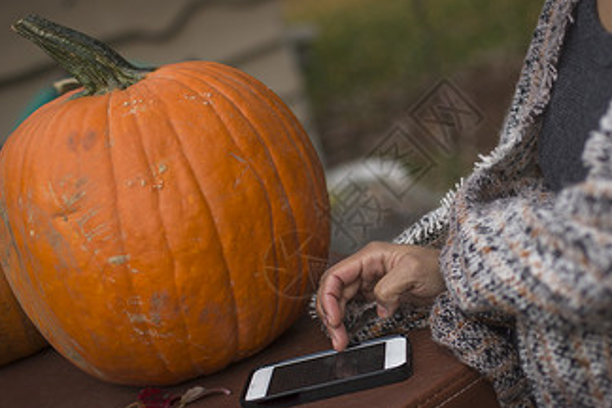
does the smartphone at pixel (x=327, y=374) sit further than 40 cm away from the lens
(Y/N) Y
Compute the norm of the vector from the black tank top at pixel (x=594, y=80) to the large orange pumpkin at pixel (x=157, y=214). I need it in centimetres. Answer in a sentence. In the real scene, the black tank top at pixel (x=594, y=80) and the large orange pumpkin at pixel (x=157, y=214) are separated by 34.0 cm, point to point.
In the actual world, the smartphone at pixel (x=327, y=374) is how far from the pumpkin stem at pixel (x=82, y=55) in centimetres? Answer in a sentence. Measured point to point, the smartphone at pixel (x=327, y=374) and the pumpkin stem at pixel (x=82, y=55) are 31.1 cm apart.
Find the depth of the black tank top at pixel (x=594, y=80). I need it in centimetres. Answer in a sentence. The camera sees the black tank top at pixel (x=594, y=80) at a depth of 78.3 cm.
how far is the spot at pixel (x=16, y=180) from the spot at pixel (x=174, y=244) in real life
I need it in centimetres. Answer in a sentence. As the crow flies, the spot at pixel (x=174, y=244) to the spot at pixel (x=16, y=180) is 13.4 cm.
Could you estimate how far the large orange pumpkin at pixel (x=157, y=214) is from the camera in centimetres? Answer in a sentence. The range from the camera to the large orange pumpkin at pixel (x=157, y=214) is 77.6 cm.
